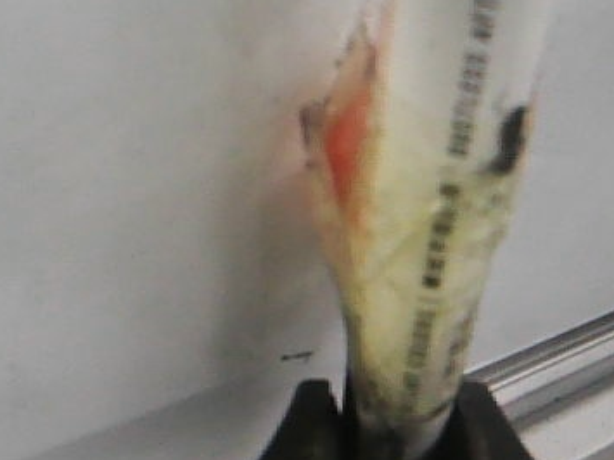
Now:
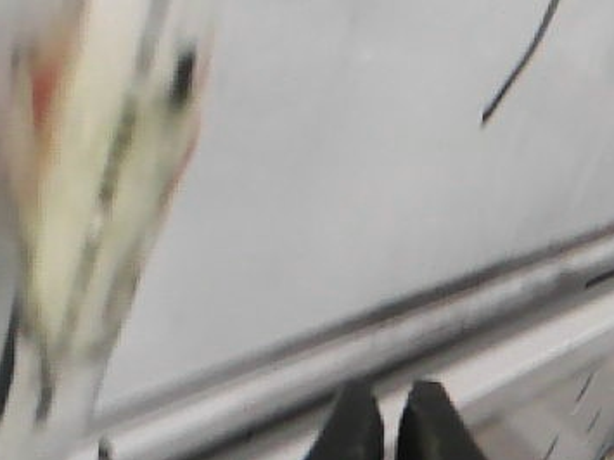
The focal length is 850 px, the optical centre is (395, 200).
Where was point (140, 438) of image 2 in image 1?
hidden
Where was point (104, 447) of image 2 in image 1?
hidden
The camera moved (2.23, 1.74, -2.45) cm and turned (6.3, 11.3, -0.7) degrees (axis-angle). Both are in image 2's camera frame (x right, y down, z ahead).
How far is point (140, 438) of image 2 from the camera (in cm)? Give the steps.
Match in image 1: hidden, so can't triangulate
Depth by eye ≈ 18.0 cm
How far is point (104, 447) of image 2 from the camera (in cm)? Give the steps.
Match in image 1: hidden, so can't triangulate
Depth by eye ≈ 17.4 cm
